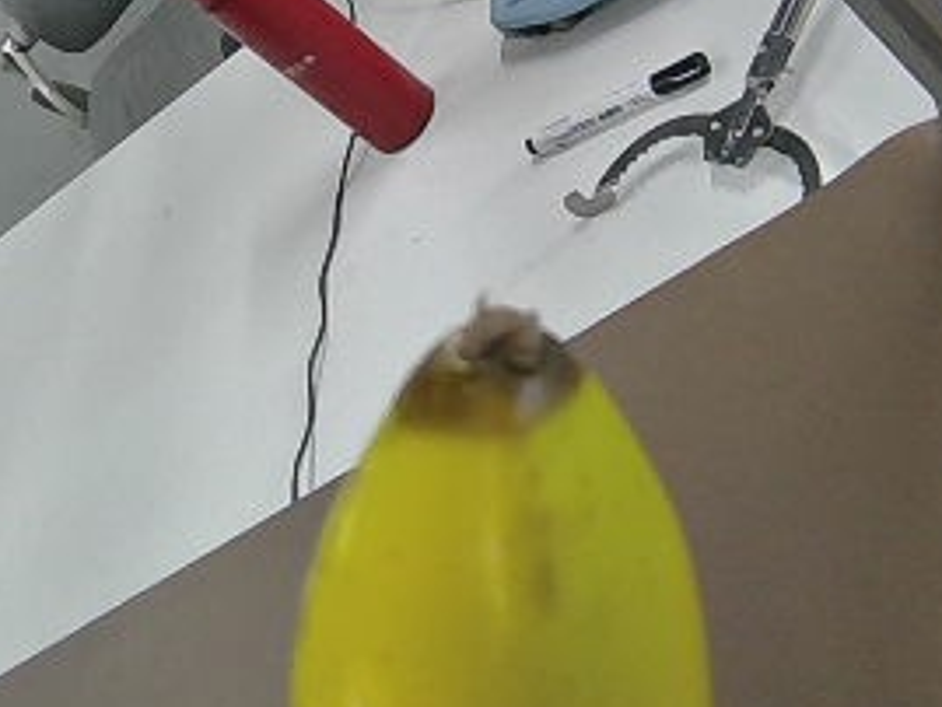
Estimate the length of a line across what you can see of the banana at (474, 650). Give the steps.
Real size: about 3.6 cm
Endpoints: (296, 664), (701, 633)
Apparent size = sqrt((701 - 296)^2 + (664 - 633)^2) = 406 px
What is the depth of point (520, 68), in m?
1.186
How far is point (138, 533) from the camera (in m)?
1.198
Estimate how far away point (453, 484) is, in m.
0.137
